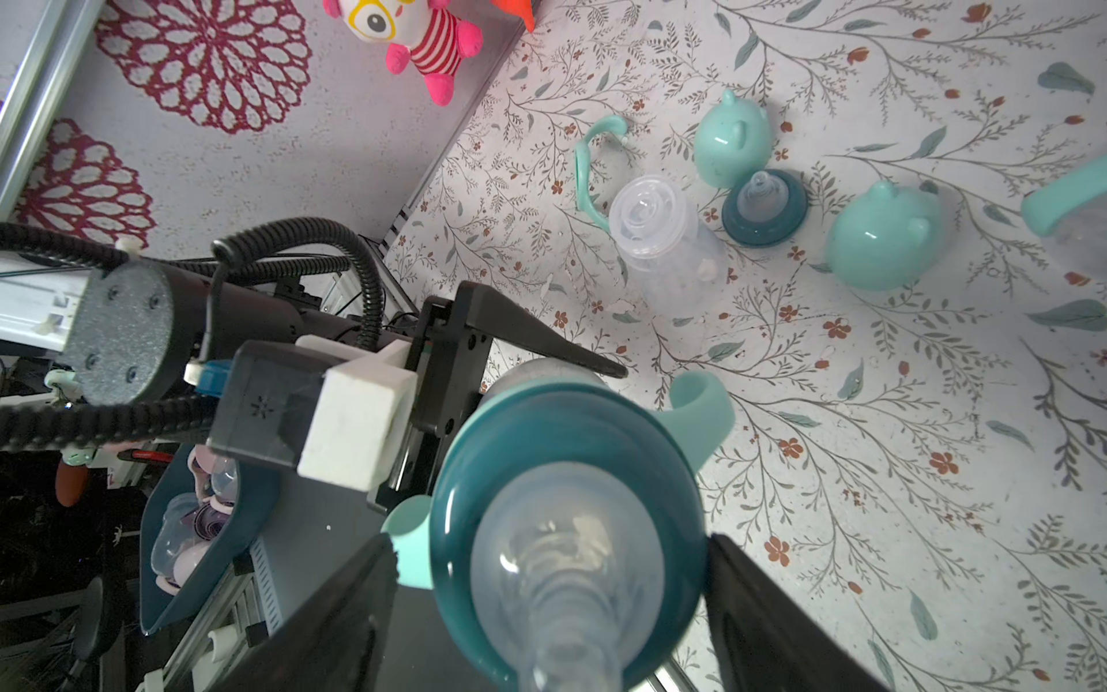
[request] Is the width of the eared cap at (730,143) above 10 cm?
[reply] No
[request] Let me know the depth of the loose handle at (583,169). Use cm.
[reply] About 39.9 cm
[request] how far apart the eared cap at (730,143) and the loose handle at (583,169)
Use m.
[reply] About 0.138 m
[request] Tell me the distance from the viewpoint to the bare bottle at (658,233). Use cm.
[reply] About 25.4 cm
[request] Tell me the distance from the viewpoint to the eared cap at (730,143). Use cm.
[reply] About 34.0 cm
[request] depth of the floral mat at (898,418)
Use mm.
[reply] About 278 mm
